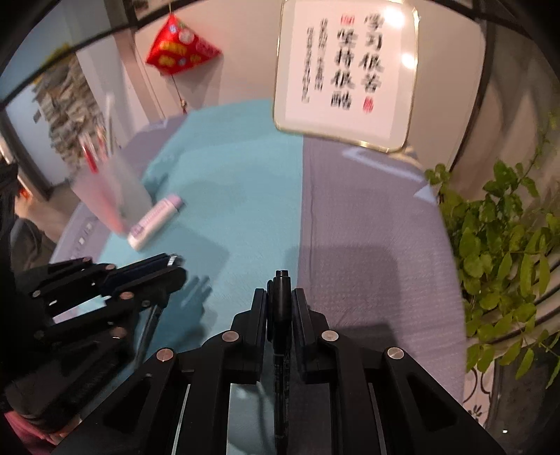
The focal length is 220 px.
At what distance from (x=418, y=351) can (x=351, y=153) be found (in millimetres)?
231

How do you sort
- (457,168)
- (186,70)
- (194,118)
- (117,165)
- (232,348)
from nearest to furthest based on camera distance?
1. (232,348)
2. (117,165)
3. (194,118)
4. (186,70)
5. (457,168)

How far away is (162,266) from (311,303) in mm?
113

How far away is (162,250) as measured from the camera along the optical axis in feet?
0.664

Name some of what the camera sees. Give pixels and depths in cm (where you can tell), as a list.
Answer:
- red ornament [180, 46]
- green plant [504, 252]
- black marker pen [281, 315]: 10.9 cm
- grey mat [368, 217]: 19.3 cm
- teal mat [228, 182]: 24.5 cm

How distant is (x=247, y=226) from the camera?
205mm

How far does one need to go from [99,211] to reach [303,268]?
0.231 m

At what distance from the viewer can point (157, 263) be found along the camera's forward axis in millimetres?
132

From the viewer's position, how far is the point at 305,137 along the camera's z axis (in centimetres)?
27.7

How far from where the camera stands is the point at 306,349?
74 millimetres

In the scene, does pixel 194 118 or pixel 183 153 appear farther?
pixel 194 118

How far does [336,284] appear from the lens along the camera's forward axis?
0.163m

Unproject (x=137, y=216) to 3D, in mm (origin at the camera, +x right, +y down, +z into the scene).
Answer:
(-169, -27, 218)

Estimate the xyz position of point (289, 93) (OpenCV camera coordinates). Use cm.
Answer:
(1.6, -20.7, 25.7)

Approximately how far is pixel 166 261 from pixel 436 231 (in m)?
0.241

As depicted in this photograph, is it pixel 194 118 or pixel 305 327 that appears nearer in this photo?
pixel 305 327

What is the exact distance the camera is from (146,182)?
0.913 ft

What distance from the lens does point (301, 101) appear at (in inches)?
10.09
